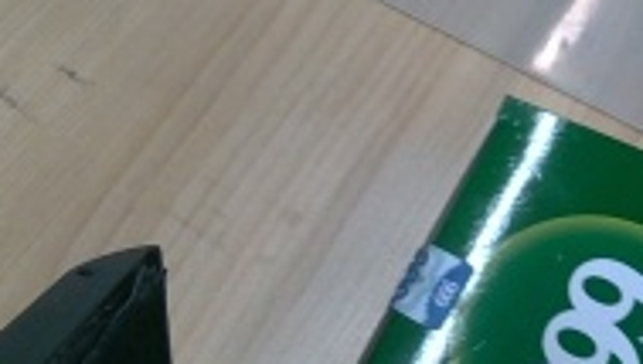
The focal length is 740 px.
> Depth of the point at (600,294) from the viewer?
approx. 0.137 m
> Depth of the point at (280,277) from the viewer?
approx. 0.230 m
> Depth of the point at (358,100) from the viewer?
approx. 0.251 m
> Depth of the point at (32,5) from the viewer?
approx. 0.289 m
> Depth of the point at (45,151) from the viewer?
approx. 0.263 m
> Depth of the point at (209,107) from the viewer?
approx. 0.259 m
